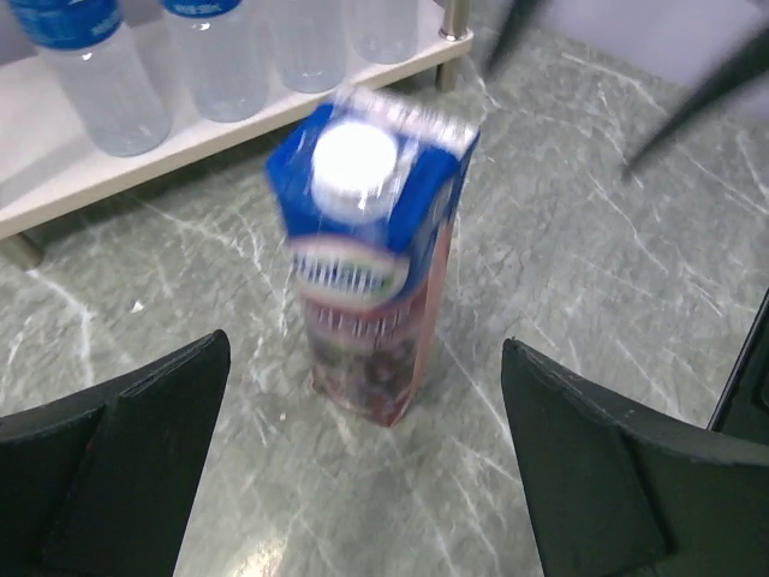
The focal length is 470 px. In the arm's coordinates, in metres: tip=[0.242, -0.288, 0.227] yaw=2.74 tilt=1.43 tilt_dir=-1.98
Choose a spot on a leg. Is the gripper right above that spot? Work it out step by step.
Leg: pixel (28, 257)
Going straight down, the gripper lands at: (364, 475)
Error right in the image ~ -0.296 m
Error up in the image ~ 0.167 m
Image right, in the arm's axes = (cos(yaw), sin(yaw)) = (cos(2.74), sin(2.74)) = (-0.920, 0.391)
Image up, in the arm's axes = (-sin(yaw), cos(yaw)) = (-0.391, -0.920)
Move = error right * image right + error up * image up = -0.296 * (-0.920, 0.391) + 0.167 * (-0.391, -0.920) = (0.207, -0.269) m
Goal = tip + move = (0.242, -0.288) + (0.207, -0.269) = (0.449, -0.557) m
Distance to move = sqrt(0.207**2 + (-0.269)**2) = 0.339 m
Lined up (within 0.02 m)? 0.339 >= 0.02, so no
